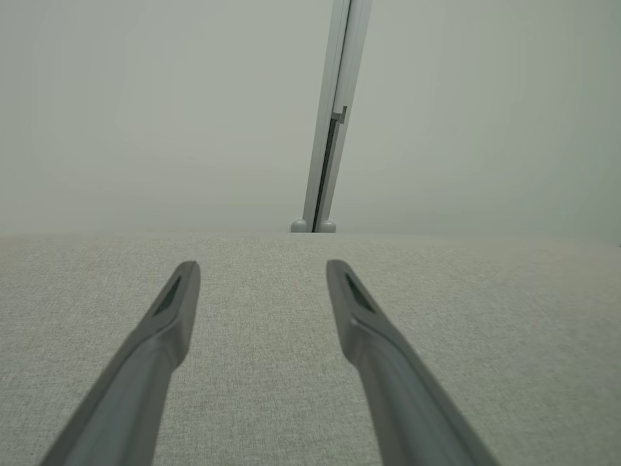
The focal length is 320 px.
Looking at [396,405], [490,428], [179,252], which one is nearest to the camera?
[396,405]

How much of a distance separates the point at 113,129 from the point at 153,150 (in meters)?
0.085

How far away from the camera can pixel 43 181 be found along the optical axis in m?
0.608

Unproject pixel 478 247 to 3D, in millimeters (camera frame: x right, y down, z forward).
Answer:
(235, 21, 481)

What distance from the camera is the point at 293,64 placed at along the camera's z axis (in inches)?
24.75

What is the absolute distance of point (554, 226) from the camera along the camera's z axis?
96.9 cm

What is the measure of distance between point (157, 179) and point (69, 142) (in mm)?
182

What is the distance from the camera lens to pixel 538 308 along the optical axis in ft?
1.123

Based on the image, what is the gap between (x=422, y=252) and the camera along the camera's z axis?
0.433 m

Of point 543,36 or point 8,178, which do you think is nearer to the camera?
point 8,178

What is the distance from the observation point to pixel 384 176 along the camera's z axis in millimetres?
785

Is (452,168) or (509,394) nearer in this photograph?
(509,394)

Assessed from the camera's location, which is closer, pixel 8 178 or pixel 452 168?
pixel 8 178

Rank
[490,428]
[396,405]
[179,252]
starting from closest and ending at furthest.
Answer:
[396,405], [490,428], [179,252]

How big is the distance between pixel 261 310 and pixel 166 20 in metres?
0.561

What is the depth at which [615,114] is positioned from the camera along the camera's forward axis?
2.740ft

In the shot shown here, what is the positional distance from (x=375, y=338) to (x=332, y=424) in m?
0.150

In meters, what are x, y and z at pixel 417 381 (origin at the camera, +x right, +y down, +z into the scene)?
(0.021, 0.030, 0.066)

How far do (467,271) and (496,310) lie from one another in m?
0.078

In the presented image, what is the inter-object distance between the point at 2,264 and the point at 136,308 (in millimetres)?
185

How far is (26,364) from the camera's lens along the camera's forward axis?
0.191 metres

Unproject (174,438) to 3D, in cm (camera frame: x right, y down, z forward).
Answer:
(-7.8, 11.9, 16.8)

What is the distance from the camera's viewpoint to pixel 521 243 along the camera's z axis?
52.7cm
